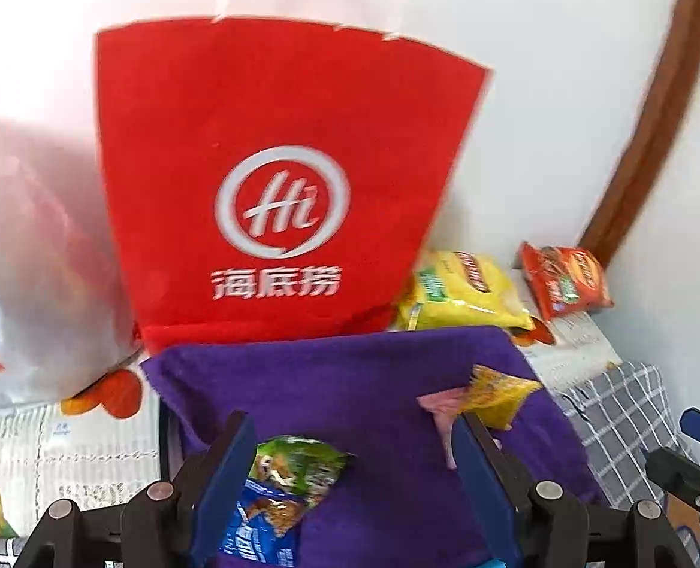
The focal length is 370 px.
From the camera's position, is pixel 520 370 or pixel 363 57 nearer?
pixel 363 57

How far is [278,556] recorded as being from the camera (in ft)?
0.60

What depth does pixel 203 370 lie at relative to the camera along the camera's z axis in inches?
10.78

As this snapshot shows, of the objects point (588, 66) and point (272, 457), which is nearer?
point (272, 457)

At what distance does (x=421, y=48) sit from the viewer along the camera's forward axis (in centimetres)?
18.0

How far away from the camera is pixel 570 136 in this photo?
438 millimetres

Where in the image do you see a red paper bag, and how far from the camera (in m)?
(277, 176), 0.218 m

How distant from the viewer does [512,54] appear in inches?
13.15

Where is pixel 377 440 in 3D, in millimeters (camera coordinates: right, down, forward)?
(23, 127, 280)

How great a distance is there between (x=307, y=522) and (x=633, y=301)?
65.2cm

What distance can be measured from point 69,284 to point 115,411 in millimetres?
114

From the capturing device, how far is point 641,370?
0.42 metres

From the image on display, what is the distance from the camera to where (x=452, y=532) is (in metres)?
0.22

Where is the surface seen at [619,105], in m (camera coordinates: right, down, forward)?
(0.422, -0.300, 0.418)

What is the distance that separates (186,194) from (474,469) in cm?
20.8

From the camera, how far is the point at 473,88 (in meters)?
0.20

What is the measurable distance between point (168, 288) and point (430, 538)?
0.27m

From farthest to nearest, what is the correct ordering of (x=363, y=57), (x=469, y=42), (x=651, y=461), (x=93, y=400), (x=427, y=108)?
(x=469, y=42)
(x=93, y=400)
(x=427, y=108)
(x=363, y=57)
(x=651, y=461)

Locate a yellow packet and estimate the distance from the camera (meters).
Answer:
(498, 395), 0.265 meters
